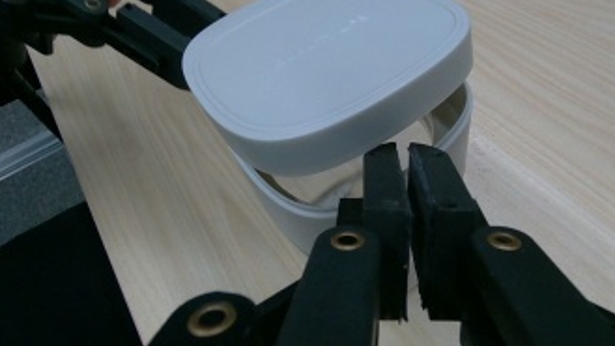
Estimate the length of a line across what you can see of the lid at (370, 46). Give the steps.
True size ≈ 6.5 cm
Endpoints: (218, 122), (455, 4)
Size in the image = √((455 − 218)² + (122 − 4)²) = 265 px
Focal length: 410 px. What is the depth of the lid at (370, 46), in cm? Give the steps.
Depth = focal length × true size ÷ size in the image = 410 × 6.5 ÷ 265 = 10.1 cm
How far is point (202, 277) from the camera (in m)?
0.209
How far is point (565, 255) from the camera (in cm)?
19.7
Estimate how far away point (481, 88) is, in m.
0.264
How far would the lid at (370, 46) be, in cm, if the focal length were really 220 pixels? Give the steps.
Depth = focal length × true size ÷ size in the image = 220 × 6.5 ÷ 265 = 5.4 cm
